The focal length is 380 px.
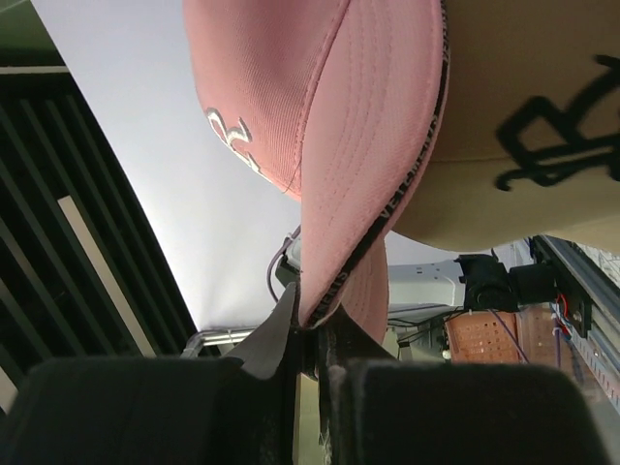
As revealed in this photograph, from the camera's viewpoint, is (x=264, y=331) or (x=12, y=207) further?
(x=12, y=207)

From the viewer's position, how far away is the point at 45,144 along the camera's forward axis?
2.095 metres

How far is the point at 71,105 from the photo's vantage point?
7.532 feet

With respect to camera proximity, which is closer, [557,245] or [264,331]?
[264,331]

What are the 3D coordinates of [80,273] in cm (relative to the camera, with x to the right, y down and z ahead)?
(-133.6, 21.0, 216.0)

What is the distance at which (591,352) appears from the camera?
511mm

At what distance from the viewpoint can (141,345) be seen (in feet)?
8.106

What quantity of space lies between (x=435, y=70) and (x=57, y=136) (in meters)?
2.632

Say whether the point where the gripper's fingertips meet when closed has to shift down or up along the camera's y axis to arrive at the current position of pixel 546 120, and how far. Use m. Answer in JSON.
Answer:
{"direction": "up", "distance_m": 0.058}

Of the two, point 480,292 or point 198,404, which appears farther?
point 480,292

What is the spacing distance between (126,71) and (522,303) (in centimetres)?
96.2

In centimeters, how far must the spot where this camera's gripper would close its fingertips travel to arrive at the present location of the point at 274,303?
97.7

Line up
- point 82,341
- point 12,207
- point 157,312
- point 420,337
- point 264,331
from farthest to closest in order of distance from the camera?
point 157,312, point 82,341, point 12,207, point 420,337, point 264,331

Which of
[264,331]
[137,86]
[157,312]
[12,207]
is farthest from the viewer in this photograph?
[157,312]

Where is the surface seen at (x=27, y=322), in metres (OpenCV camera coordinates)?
(-1.379, 0.411, 1.808)

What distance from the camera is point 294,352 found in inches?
3.08

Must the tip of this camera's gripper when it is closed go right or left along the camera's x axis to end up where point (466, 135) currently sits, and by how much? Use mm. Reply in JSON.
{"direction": "right", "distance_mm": 54}

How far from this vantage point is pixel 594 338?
495 millimetres

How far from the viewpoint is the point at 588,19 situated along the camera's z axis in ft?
0.389

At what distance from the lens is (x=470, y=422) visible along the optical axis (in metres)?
0.031

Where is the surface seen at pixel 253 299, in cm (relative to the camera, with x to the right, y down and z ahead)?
(-17.5, 18.3, 110.9)

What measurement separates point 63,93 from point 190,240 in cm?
187.6

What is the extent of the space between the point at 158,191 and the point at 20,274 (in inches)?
53.55

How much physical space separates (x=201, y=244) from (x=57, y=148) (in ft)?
5.516

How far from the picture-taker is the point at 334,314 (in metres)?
0.103

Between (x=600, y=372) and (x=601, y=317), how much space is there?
0.083m

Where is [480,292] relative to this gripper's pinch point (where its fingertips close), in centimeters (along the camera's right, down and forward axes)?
(25.7, 6.6, 42.9)
